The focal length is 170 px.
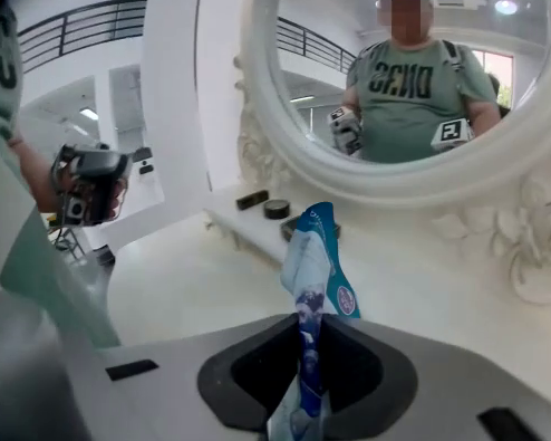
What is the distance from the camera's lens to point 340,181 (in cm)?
21.4

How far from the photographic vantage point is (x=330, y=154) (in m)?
0.24

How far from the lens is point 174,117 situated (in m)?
0.71

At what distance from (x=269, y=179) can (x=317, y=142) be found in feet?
0.46

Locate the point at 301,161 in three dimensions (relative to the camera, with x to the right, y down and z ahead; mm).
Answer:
(40, -95, 262)

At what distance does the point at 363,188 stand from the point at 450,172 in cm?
10.0

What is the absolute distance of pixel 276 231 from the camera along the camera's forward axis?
0.848 feet

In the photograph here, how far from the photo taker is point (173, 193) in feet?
2.74

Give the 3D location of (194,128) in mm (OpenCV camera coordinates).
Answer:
(-417, -457, 786)

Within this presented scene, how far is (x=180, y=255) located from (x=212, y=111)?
71.3 centimetres

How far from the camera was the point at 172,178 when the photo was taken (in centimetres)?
80.8

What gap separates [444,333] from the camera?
0.275ft

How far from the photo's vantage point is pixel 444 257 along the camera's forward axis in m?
0.13

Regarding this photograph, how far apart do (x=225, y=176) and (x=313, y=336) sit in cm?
93.2

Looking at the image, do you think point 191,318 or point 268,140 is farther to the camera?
point 268,140

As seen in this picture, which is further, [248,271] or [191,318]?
[248,271]

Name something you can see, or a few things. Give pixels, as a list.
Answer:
- sachet (310,265)

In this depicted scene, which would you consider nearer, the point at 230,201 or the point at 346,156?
the point at 346,156
